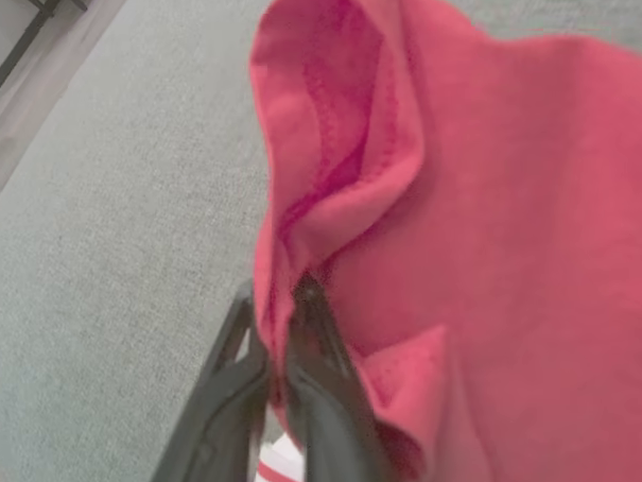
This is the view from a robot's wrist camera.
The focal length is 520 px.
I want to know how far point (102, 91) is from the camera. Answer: Point (102, 91) sits about 38.9 centimeters away.
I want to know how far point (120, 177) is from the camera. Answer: Point (120, 177) sits about 30.4 centimeters away.
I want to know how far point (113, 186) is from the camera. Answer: Point (113, 186) sits about 30.5 centimeters away.
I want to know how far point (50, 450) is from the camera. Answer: Point (50, 450) sits about 24.8 centimeters away.
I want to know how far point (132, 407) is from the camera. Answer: Point (132, 407) sits about 22.0 centimeters away.
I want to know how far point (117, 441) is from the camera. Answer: Point (117, 441) sits about 22.0 centimeters away.
